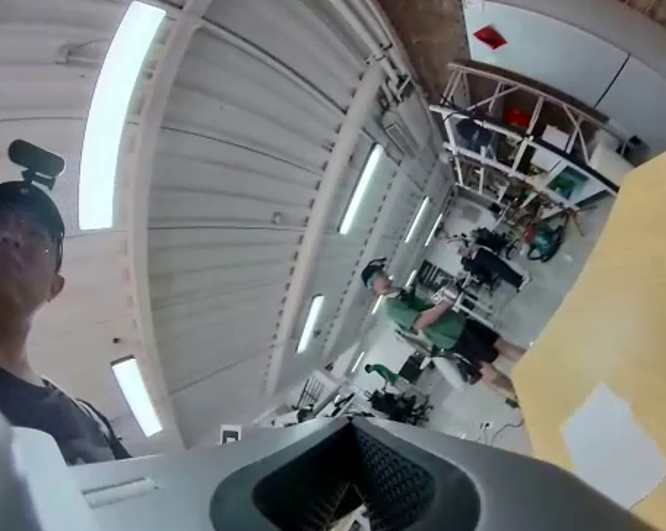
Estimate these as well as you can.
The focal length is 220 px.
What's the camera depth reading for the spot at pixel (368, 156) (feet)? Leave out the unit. 8
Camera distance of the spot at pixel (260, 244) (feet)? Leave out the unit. 8
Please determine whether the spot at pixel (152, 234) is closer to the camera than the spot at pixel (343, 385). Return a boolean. true
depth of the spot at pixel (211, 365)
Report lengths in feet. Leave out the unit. 8
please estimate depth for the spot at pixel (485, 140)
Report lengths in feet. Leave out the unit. 4
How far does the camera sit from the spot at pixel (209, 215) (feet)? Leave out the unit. 6
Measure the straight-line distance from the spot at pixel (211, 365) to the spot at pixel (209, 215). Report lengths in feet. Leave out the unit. 6
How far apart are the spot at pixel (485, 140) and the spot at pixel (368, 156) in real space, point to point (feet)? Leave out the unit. 5
